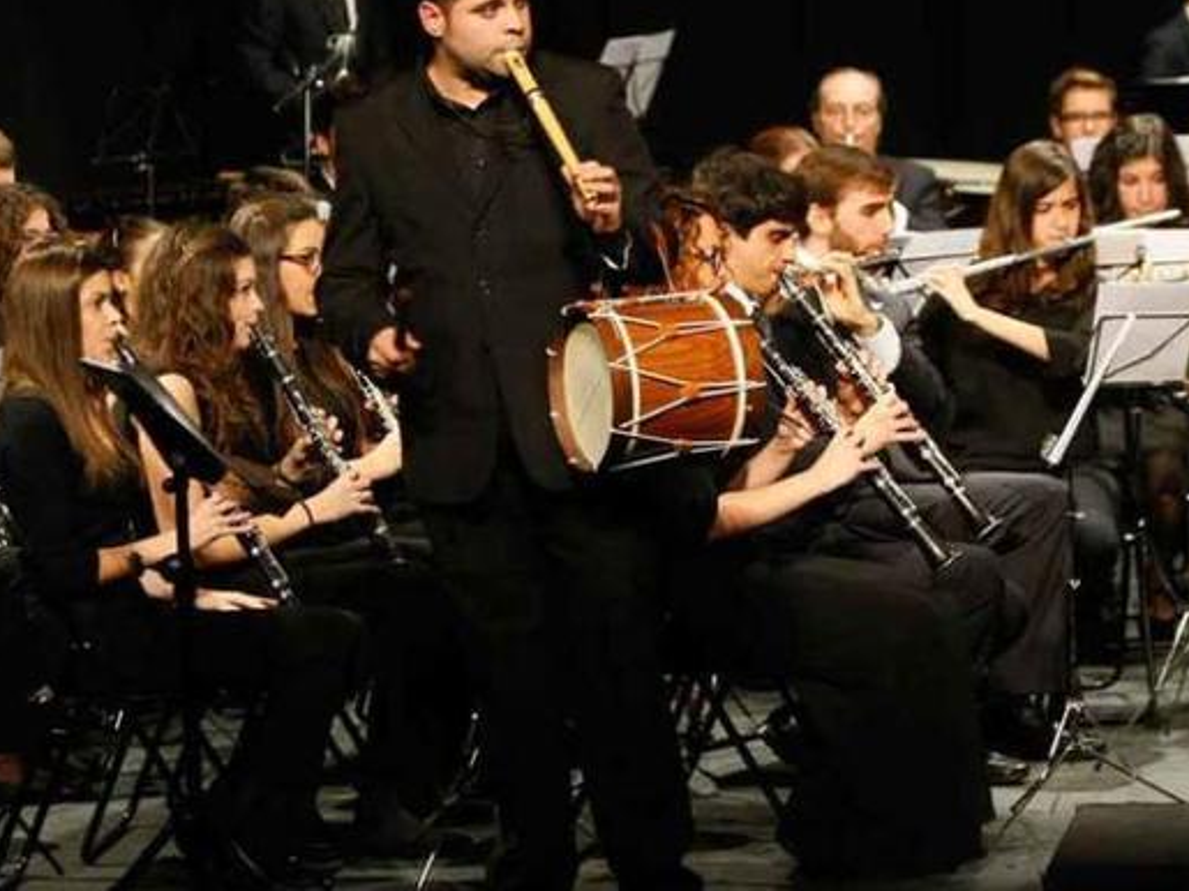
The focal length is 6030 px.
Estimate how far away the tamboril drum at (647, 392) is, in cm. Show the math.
Opposite edges: (547, 388), (772, 389)
Actual size ≈ 34.3 cm
Size in pixels = √((772 − 547)² + (389 − 388)²) = 225 px
Depth = focal length × actual size / size in pixels = 6030 × 34.3 / 225 = 919.2 cm
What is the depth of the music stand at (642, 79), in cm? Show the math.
Opposite edges: (669, 28), (636, 118)
Actual size ≈ 30.9 cm
Size in pixels = √((669 − 636)² + (118 − 28)²) = 96 px
Depth = focal length × actual size / size in pixels = 6030 × 30.9 / 96 = 1940.9 cm
